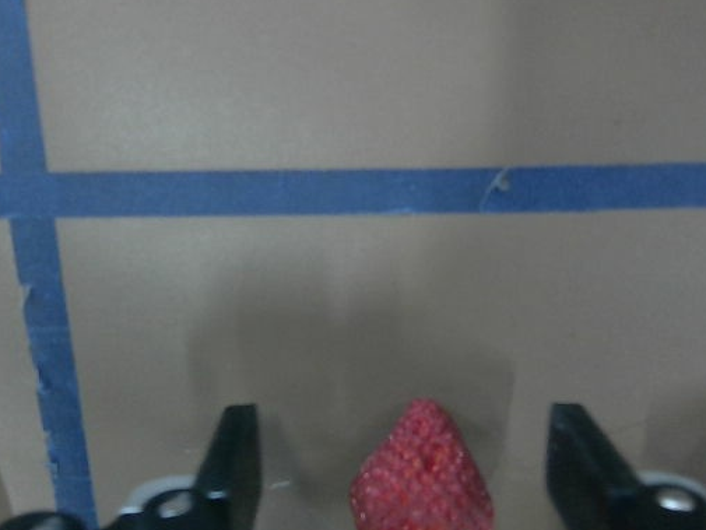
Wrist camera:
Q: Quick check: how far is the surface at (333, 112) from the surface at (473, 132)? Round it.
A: 3 centimeters.
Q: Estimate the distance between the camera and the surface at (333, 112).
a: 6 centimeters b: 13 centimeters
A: b
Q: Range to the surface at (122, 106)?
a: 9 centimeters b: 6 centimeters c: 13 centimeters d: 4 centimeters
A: c
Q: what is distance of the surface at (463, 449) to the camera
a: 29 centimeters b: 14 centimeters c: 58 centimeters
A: b
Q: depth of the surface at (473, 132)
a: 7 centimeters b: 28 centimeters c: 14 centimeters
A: c
